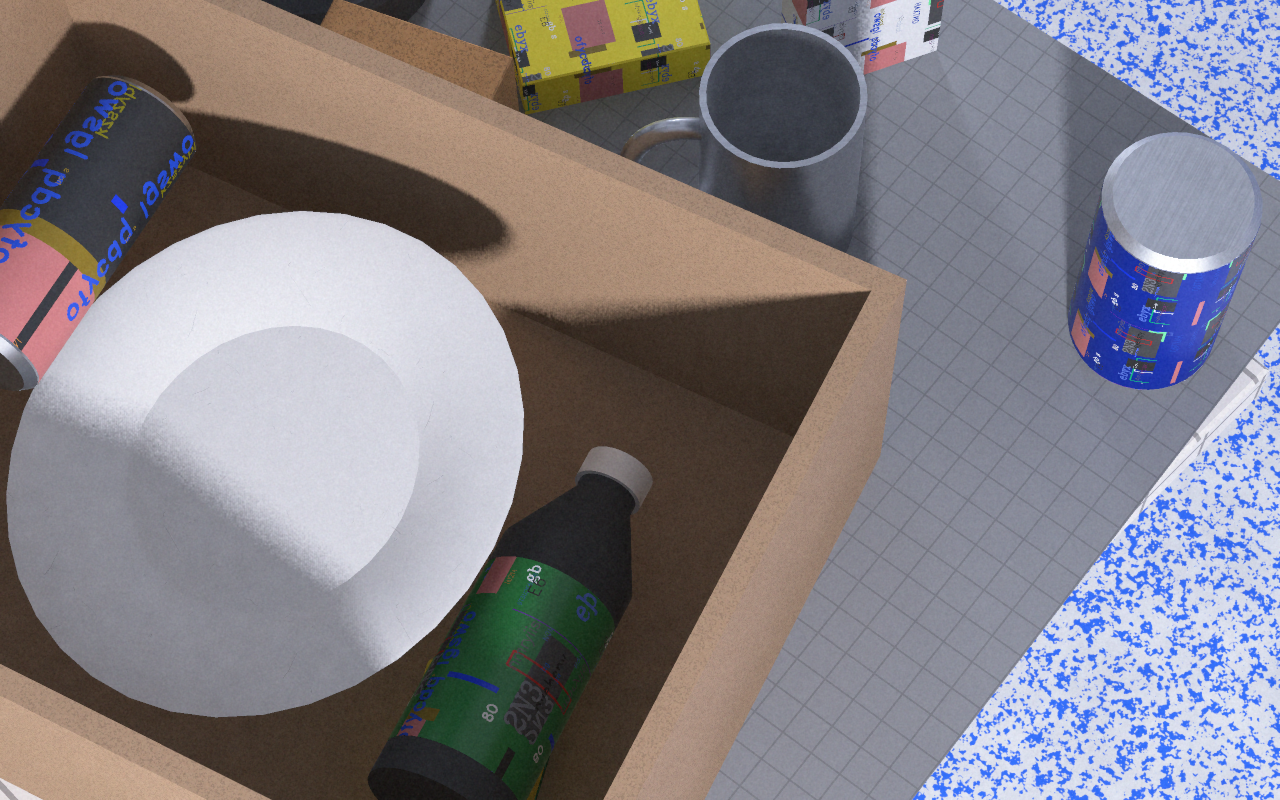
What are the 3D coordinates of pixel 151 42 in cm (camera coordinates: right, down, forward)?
(-21.0, -15.4, 118.6)

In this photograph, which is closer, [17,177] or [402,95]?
[402,95]

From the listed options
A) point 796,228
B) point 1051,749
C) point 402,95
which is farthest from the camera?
point 1051,749

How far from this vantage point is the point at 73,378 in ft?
3.751

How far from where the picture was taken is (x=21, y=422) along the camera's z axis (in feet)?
3.732

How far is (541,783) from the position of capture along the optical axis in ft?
3.792

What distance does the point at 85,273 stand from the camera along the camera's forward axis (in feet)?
3.701

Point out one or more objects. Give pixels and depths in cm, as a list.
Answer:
- mug [777,119]: 125.0 cm
- bottle [521,646]: 108.3 cm

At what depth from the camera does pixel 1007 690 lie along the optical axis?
213.4 cm

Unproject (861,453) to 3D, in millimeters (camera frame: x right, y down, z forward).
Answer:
(93, 22, 1157)

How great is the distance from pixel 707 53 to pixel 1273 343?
108.9 centimetres

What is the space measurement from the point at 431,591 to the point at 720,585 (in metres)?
0.122

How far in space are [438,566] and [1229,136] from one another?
1.419 meters

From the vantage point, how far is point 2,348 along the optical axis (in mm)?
1104

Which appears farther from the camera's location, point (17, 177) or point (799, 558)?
point (17, 177)

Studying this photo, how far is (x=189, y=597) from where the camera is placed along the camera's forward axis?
110.1 centimetres

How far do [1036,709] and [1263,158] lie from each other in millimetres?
532

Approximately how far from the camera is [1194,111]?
7.697ft
